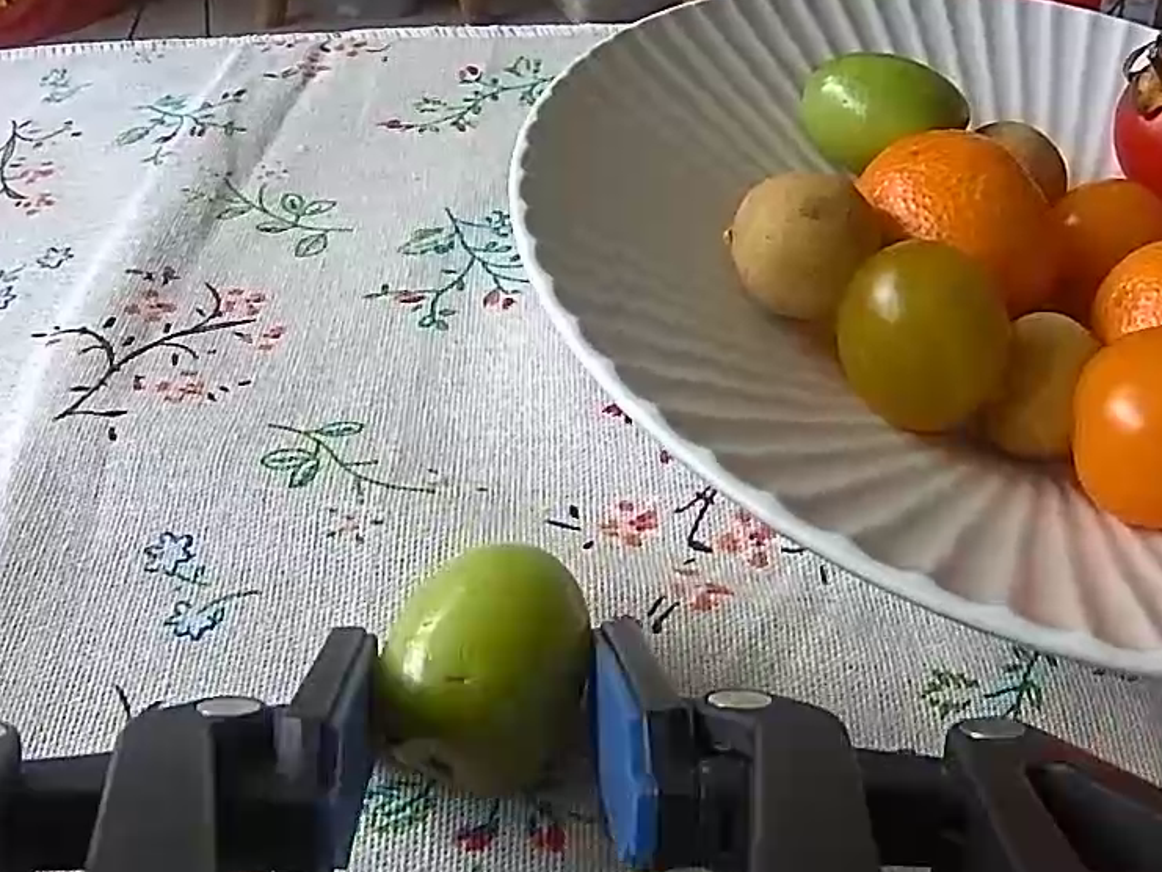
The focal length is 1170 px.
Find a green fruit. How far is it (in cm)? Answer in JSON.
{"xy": [486, 661], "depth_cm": 12.9}
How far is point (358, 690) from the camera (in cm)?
12.2
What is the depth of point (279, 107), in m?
0.310
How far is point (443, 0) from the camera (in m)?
1.185
